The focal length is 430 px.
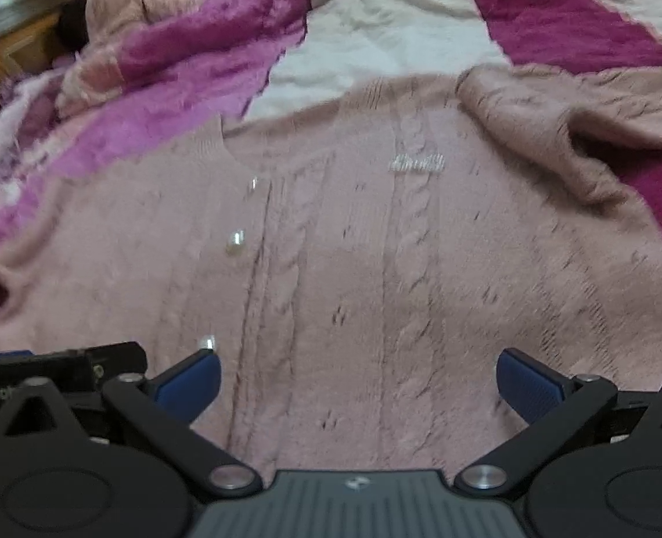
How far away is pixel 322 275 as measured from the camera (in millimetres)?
208

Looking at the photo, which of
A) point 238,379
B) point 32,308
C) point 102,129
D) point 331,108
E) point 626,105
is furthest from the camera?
point 102,129

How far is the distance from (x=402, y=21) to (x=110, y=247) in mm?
475

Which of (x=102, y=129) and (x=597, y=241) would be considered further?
(x=102, y=129)

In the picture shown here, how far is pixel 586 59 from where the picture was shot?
297mm

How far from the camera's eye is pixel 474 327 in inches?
6.48

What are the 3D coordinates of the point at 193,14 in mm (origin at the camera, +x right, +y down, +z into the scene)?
(-261, -461, 667)

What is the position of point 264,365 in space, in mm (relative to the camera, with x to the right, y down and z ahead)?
(-30, 43, 186)

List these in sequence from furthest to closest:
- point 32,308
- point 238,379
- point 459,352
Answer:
point 32,308 > point 238,379 > point 459,352

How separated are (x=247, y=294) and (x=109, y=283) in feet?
0.402

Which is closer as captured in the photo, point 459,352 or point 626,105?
point 459,352

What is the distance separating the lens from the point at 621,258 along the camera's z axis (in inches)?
5.96

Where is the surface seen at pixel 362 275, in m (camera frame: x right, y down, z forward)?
(0.015, 0.003, 0.200)

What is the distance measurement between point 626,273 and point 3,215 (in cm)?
67.3

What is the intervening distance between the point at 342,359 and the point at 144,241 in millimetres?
191

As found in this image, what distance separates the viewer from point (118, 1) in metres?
1.029

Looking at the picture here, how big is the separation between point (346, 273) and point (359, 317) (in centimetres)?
2.6

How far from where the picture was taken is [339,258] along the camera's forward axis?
0.212m

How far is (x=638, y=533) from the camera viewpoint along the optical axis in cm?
3.7

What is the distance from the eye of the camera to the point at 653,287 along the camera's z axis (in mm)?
137

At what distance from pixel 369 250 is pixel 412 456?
102 mm

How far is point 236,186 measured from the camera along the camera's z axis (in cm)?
31.5

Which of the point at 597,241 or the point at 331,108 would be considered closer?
the point at 597,241
